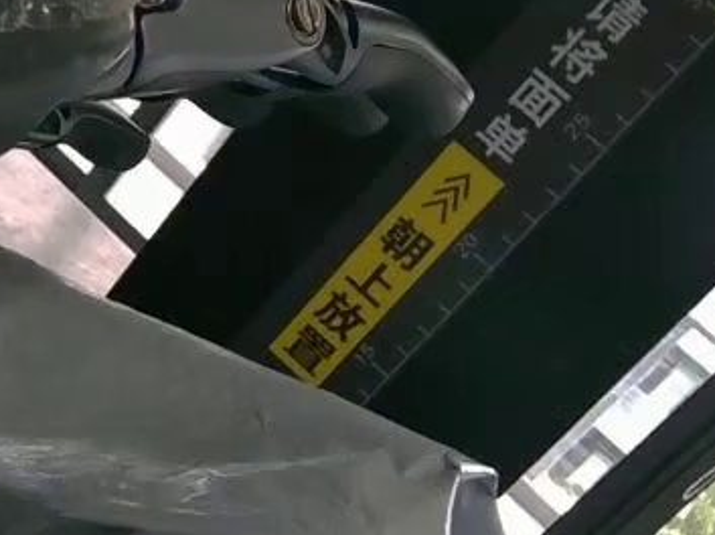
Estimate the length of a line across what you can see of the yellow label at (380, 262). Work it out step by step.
True size: about 1.9 cm
Edges: (360, 244), (410, 289)
Apparent size = sqrt((410 - 360)^2 + (289 - 244)^2) = 67 px
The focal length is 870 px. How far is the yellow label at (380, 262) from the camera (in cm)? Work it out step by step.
Depth = focal length * true size / apparent size = 870 * 1.9 / 67 = 24.7 cm
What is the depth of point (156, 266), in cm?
27.5
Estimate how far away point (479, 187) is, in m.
0.242
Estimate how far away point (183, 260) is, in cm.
27.2
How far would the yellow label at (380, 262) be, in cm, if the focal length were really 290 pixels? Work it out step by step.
Depth = focal length * true size / apparent size = 290 * 1.9 / 67 = 8.2 cm
